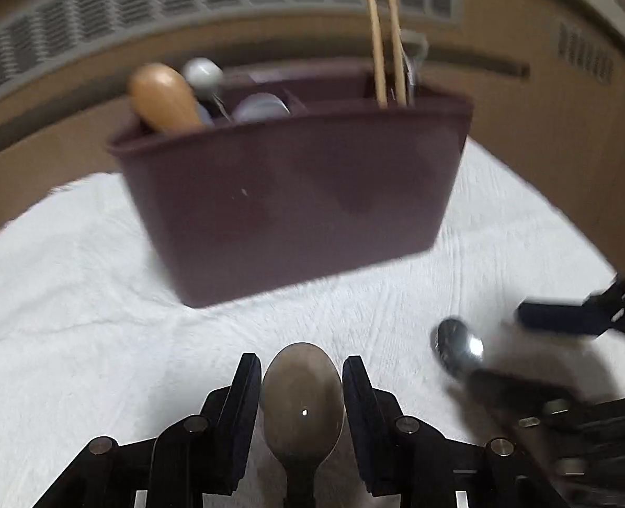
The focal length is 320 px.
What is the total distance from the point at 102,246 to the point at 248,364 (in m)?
0.181

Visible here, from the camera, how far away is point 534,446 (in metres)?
0.114

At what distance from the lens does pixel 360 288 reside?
0.626 feet

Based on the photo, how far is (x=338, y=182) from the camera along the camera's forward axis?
0.491 ft

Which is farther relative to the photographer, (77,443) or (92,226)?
(92,226)

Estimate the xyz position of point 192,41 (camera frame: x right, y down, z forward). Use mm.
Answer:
(-101, -188, 222)

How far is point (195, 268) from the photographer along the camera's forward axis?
6.18 inches

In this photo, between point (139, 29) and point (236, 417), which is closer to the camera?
point (236, 417)

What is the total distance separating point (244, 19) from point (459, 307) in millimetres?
283

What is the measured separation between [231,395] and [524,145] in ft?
1.783

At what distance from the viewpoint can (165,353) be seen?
0.156 m

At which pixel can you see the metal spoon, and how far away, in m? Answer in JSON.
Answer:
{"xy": [458, 345], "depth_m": 0.150}

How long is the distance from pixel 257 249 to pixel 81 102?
0.243 m

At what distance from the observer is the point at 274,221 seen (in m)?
0.154

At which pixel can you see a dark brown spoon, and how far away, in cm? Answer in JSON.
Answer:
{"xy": [303, 403], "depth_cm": 11.3}

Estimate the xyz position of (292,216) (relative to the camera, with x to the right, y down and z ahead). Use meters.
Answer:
(-0.010, -0.018, 0.155)

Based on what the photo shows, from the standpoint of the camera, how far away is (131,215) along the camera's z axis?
0.797 feet

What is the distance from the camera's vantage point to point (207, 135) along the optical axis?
0.114 metres
